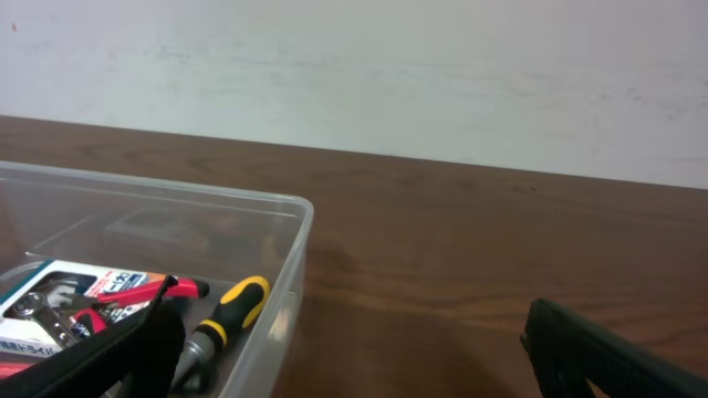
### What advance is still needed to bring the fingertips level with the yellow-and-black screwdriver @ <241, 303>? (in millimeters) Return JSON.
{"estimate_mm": 148}

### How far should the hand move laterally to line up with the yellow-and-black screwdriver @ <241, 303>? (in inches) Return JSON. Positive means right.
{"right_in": -3.4}

